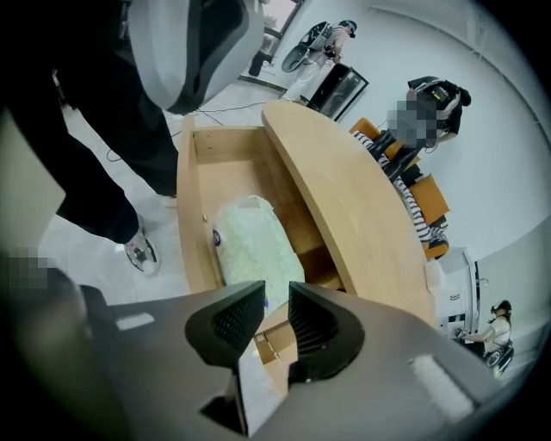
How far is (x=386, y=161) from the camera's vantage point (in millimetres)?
1116

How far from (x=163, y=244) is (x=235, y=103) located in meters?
1.51

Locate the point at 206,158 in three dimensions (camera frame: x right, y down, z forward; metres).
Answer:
(-0.162, -0.135, 0.257)

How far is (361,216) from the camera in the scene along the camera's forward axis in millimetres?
189

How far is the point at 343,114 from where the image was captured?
179.4 centimetres

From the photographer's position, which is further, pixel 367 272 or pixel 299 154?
pixel 299 154

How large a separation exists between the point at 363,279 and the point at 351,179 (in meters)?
0.19

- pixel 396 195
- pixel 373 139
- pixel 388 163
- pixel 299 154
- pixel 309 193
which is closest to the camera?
pixel 309 193

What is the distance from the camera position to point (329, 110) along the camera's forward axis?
1749 millimetres

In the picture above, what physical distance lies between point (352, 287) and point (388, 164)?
1.63 meters

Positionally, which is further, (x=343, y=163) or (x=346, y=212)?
(x=343, y=163)

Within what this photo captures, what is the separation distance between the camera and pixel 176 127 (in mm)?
617

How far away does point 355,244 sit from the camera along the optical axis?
0.16 metres

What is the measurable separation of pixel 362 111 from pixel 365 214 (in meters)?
2.47

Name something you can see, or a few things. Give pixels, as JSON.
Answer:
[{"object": "pale soft packet", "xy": [250, 245]}, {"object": "open drawer", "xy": [186, 207]}]

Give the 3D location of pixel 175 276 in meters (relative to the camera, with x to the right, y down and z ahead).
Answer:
(-0.393, 0.223, 0.396)

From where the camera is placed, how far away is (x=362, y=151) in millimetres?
422

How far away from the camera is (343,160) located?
26.2 centimetres
